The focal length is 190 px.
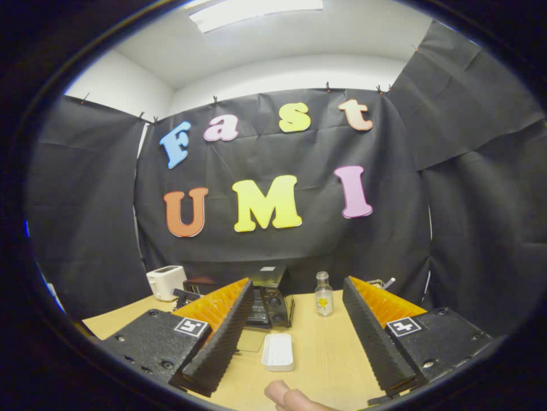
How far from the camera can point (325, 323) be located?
0.47m

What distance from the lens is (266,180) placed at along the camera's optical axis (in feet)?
3.24

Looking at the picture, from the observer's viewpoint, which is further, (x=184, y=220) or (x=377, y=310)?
(x=184, y=220)

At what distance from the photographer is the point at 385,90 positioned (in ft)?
2.99

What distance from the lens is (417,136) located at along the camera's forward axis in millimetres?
708

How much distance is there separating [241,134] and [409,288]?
4.746ft

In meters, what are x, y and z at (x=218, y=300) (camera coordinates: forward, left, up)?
(0.107, 0.040, -0.073)

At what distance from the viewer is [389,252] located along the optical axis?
790mm

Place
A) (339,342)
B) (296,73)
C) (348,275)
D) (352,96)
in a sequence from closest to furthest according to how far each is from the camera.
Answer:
(339,342)
(348,275)
(352,96)
(296,73)

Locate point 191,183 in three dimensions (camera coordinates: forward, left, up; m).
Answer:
(1.006, 0.490, 0.147)

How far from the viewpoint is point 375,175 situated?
0.87 m

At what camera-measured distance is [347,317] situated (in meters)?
0.48

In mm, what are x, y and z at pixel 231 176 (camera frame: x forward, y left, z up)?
(1006, 243, 183)

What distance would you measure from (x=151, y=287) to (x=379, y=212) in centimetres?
127.1

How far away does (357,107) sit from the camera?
0.95 metres

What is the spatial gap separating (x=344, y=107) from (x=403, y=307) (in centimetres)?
126.3

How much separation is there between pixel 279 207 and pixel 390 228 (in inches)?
24.02

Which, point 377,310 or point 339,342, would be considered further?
point 339,342

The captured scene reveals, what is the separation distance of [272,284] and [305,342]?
23.2 cm

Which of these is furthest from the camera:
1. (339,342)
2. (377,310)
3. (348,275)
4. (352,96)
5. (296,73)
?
(296,73)

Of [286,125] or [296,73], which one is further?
[296,73]

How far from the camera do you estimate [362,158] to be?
0.89 metres

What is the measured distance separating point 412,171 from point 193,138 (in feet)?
4.45
